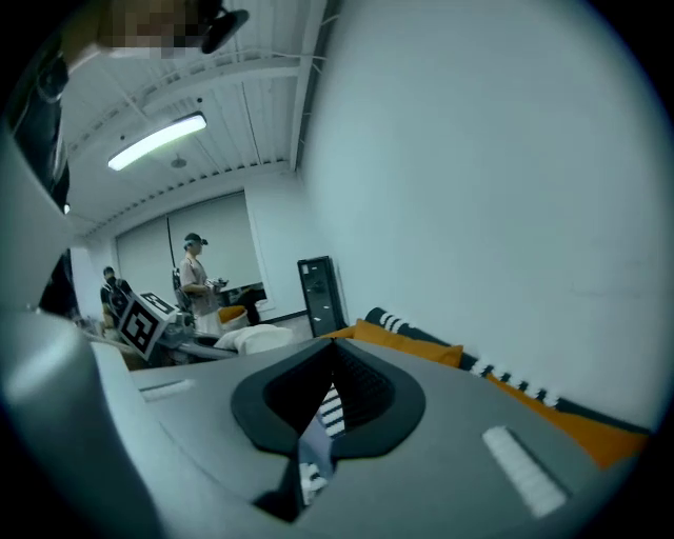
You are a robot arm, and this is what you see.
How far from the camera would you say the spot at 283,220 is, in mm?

Around 2772 mm

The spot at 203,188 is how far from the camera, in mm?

Around 2297 mm

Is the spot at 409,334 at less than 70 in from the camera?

Yes

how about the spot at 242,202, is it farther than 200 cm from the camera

Yes

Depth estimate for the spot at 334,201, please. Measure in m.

Around 1.505 m

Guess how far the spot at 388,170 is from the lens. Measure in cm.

Around 71.1 cm

